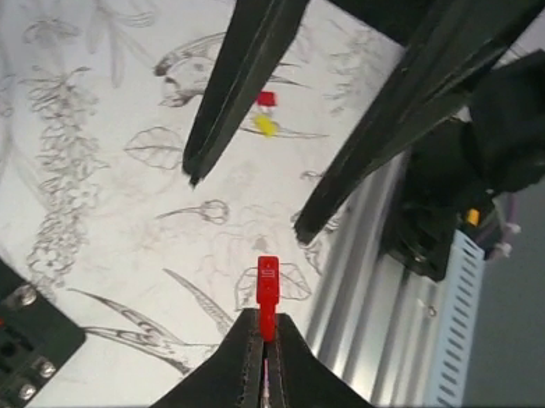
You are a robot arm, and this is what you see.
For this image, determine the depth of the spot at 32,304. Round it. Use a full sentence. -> Looking through the camera, the spot at 32,304 is about 0.30 metres away.
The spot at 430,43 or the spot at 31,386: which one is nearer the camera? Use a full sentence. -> Between the spot at 31,386 and the spot at 430,43, the nearer to the camera turns out to be the spot at 430,43.
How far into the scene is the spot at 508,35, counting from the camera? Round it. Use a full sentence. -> From the viewpoint of this photo, the spot at 508,35 is 0.14 metres away.
